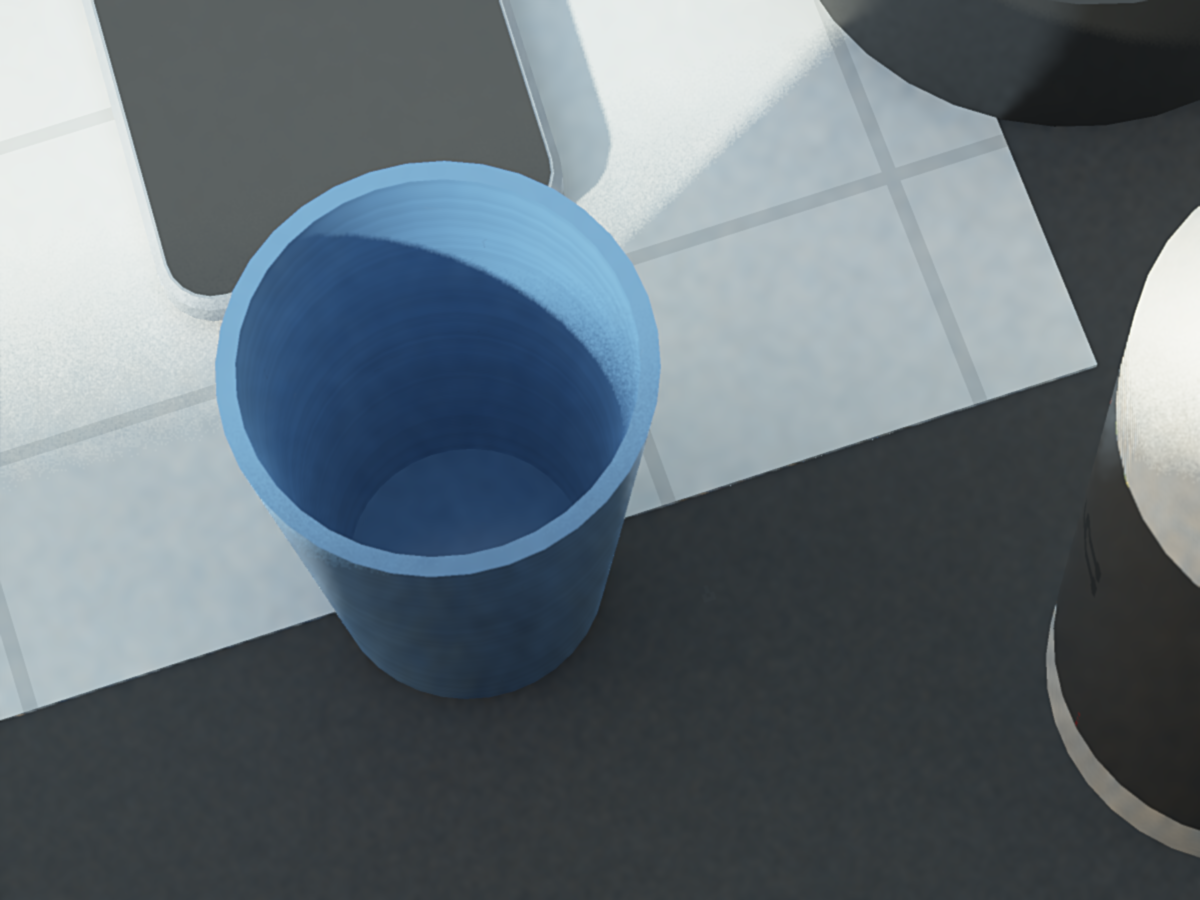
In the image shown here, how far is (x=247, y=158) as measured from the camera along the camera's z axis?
2.319 ft

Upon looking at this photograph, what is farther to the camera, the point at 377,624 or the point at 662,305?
the point at 662,305

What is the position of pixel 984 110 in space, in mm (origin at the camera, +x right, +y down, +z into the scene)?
(68, -60, 715)

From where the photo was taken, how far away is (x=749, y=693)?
0.681 metres

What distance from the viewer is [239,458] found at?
596 mm

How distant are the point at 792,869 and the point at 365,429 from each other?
10.2 cm

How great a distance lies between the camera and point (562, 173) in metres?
0.714

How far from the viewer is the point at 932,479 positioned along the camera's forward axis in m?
0.694

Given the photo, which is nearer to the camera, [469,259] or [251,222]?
[469,259]

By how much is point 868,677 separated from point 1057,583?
0.036 m

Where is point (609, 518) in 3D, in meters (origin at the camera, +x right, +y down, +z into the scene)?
(0.001, 0.010, 0.609)

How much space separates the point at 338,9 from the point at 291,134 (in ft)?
0.083

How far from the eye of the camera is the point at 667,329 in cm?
70.3

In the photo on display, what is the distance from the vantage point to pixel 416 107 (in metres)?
0.710

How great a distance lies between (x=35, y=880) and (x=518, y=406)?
112 mm

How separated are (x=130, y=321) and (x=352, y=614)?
0.093 metres

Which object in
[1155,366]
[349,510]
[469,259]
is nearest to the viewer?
[1155,366]

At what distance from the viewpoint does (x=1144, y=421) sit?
1.798 ft

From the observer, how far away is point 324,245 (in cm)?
61.6

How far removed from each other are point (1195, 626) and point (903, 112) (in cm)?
16.8

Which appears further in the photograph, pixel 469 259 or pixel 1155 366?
pixel 469 259

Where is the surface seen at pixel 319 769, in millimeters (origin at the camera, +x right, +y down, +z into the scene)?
(-47, 54, 678)

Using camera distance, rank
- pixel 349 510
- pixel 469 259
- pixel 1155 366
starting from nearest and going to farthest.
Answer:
pixel 1155 366 < pixel 469 259 < pixel 349 510
